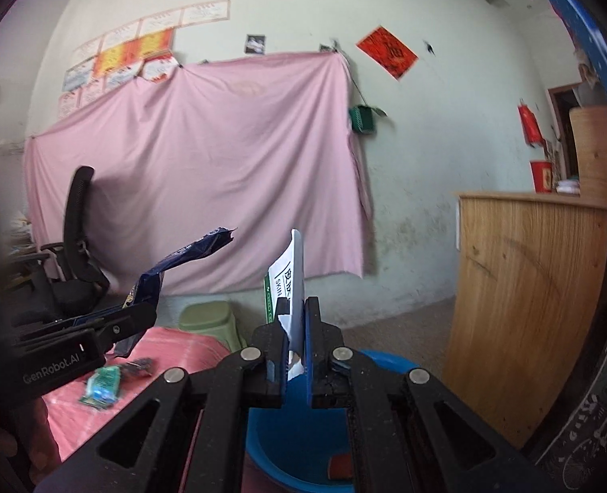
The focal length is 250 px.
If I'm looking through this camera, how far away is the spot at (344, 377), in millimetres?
I'd say 73 mm.
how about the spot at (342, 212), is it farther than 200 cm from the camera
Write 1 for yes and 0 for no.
0
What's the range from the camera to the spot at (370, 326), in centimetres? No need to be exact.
The spot at (370, 326) sits about 128 cm away.
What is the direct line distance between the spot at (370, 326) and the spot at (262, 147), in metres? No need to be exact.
About 1.07 m, straight-line.
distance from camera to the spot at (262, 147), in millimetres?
Somewhere near 1028 mm.
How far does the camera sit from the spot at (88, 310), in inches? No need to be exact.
It's about 26 in away.
